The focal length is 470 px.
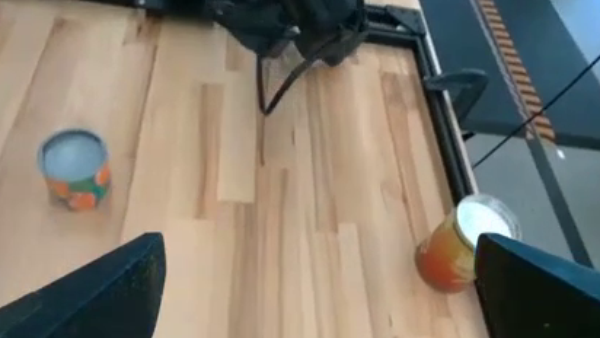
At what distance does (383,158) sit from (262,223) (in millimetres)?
193

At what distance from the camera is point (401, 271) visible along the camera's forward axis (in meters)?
0.530

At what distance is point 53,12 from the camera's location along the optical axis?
0.630m

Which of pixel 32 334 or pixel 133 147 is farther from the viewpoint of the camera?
pixel 133 147

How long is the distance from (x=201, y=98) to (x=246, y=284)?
0.255m

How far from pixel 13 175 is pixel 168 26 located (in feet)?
0.985

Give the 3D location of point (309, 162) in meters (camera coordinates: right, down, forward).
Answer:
(0.011, -0.008, 0.587)

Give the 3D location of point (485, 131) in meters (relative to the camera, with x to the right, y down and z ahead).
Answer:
(0.753, -0.151, 1.949)

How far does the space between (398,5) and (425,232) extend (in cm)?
44.7

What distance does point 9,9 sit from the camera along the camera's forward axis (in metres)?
0.613

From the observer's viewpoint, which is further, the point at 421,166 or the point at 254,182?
the point at 421,166

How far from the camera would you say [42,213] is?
1.530ft

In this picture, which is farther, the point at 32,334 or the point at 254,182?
the point at 254,182

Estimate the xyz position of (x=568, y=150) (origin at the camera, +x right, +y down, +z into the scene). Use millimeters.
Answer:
(1127, -76, 2017)

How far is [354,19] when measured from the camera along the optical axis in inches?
16.84

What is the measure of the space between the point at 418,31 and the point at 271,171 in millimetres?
377

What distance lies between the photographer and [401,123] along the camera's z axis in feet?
2.184

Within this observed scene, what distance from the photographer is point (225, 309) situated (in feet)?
1.502

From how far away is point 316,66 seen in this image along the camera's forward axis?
695mm

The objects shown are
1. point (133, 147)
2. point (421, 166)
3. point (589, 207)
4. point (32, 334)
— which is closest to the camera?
point (32, 334)

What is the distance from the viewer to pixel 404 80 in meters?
0.720

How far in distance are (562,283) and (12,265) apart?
47.6cm

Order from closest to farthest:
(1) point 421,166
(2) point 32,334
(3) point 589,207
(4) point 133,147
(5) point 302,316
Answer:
(2) point 32,334 < (5) point 302,316 < (4) point 133,147 < (1) point 421,166 < (3) point 589,207
